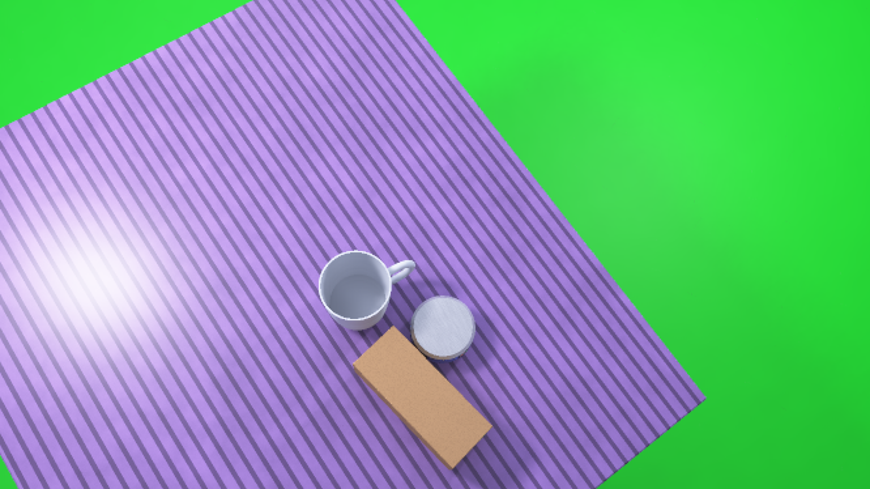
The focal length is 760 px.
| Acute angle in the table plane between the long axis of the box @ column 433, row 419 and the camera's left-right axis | 45 degrees |
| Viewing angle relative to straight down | 18 degrees |
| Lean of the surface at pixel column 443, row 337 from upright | 90 degrees |
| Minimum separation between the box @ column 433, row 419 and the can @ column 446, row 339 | 0.6 centimetres |
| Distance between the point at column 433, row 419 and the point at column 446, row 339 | 10.8 centimetres |
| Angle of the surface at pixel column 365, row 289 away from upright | 90 degrees |
